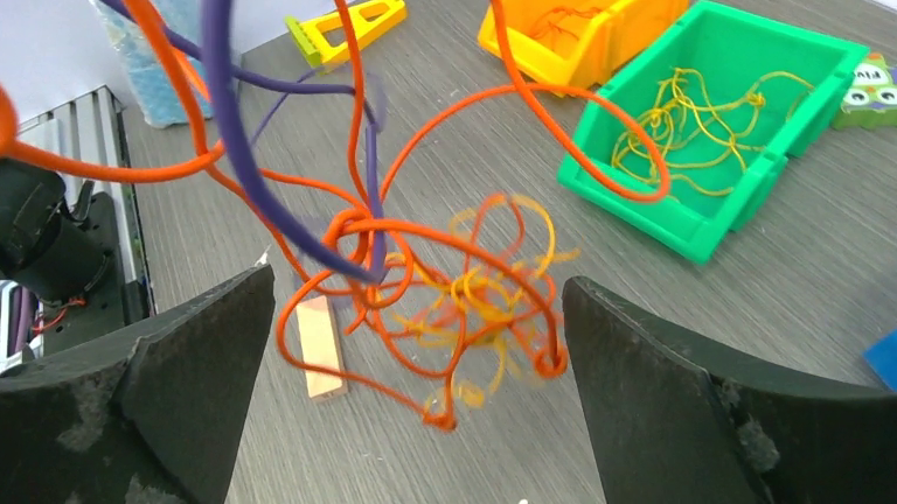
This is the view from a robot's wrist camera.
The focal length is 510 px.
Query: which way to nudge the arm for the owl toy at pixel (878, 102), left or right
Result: Right
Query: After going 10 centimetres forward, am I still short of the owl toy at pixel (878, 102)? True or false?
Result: True
